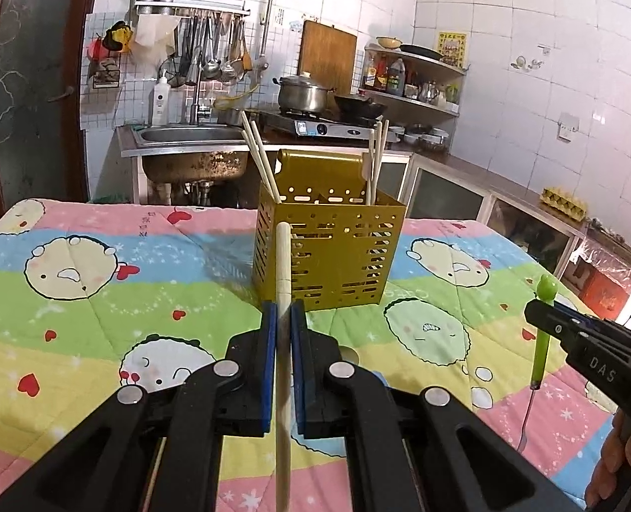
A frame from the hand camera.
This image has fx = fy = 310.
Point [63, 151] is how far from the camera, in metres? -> roughly 1.064 metres
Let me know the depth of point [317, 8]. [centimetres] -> roughly 143.9 centimetres
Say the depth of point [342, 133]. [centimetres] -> roughly 140.5 centimetres
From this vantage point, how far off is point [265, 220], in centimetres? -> roughly 31.2 centimetres
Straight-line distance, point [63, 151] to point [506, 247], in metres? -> roughly 1.776 metres
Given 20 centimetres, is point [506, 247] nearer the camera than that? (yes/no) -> no
